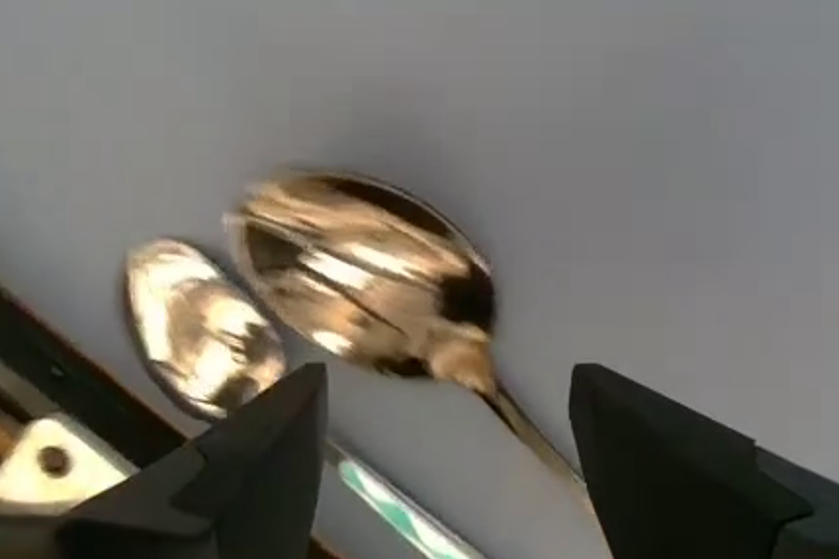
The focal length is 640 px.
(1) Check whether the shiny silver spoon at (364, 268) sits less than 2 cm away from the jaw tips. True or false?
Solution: false
